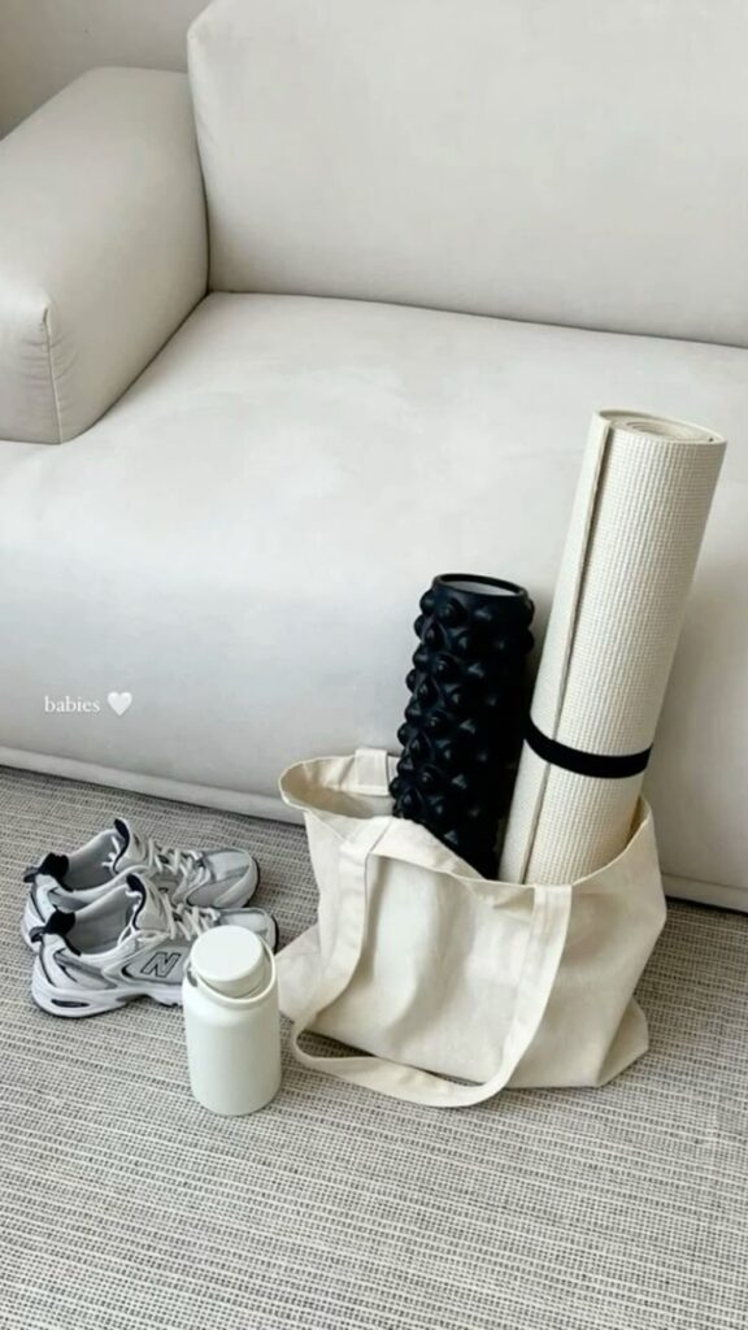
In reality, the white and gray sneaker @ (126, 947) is 0.12 m wide.
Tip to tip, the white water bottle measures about 0.18 m.
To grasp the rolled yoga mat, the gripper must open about 0.12 m.
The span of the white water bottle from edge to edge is 0.09 m.
